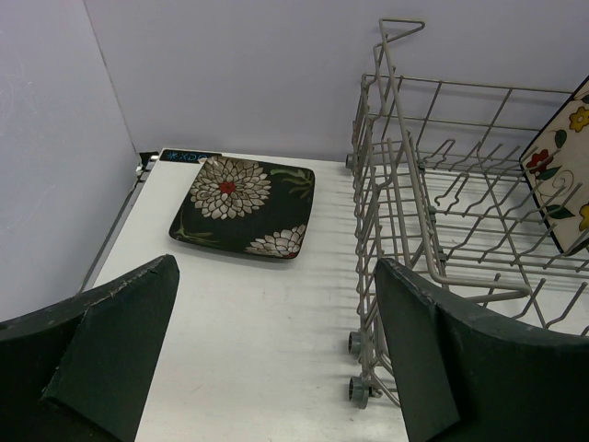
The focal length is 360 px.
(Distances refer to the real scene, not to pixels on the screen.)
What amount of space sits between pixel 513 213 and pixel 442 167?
0.138 meters

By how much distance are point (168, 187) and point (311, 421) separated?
16.57 inches

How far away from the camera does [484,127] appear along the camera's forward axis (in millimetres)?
602

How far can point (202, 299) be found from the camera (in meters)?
0.471

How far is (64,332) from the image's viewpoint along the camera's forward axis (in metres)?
0.077

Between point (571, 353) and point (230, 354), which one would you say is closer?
point (571, 353)

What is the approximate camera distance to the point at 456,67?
534 mm

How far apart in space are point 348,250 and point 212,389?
263 millimetres

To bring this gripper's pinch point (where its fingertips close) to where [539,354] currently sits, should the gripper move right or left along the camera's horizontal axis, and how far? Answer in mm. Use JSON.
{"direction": "right", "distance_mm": 42}

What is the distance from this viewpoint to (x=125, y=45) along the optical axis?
0.532 metres

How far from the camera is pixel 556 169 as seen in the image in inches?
20.89

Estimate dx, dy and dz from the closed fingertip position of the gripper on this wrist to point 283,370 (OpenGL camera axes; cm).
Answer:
(0.1, -15.2, -26.6)

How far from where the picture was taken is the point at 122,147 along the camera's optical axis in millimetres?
625

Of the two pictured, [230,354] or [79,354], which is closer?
[79,354]

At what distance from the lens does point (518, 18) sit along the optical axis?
18.93 inches

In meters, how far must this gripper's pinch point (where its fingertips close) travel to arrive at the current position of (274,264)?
0.366

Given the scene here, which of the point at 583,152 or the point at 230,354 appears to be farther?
the point at 583,152

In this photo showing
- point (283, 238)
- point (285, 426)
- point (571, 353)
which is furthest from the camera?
point (283, 238)

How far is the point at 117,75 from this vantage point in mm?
567

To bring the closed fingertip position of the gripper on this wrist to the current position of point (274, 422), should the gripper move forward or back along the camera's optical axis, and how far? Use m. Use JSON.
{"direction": "forward", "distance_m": 0.230}

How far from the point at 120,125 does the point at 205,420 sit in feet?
1.594

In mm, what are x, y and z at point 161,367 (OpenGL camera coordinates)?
(-145, -165, -412)

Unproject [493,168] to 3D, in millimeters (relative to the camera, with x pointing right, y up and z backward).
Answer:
(369, 101, -640)

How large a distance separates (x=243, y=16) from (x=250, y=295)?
38.3 cm

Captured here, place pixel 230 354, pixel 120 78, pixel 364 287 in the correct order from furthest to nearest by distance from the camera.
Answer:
pixel 120 78
pixel 364 287
pixel 230 354

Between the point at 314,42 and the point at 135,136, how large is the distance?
359 mm

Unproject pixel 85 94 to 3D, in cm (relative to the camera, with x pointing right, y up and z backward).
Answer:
(-28.5, 18.3, -50.4)
